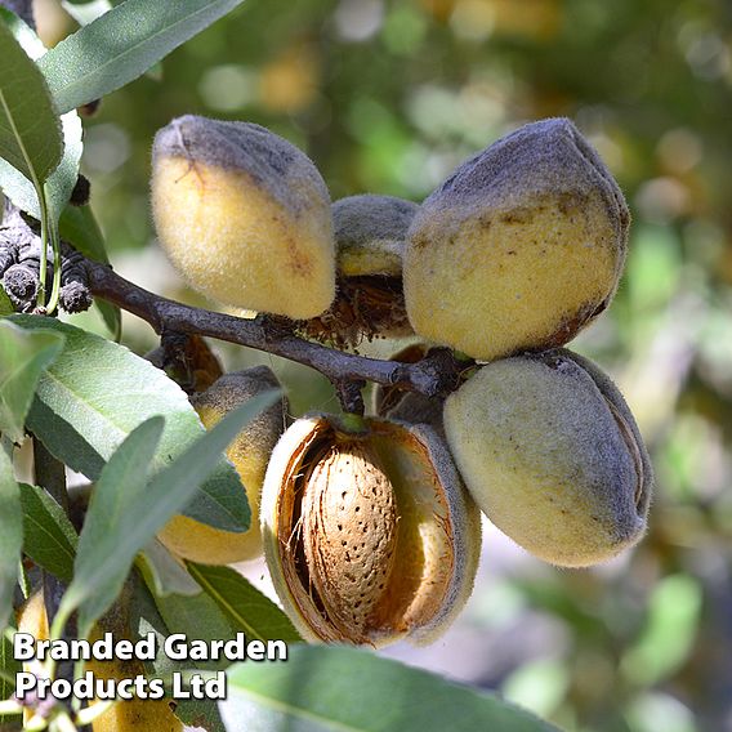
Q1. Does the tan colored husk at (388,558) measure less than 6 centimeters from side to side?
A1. yep

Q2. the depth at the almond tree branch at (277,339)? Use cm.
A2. approx. 30 centimeters

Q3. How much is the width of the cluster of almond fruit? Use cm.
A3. approx. 9 centimeters

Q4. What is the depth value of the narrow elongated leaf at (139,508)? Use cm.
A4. approx. 24 centimeters

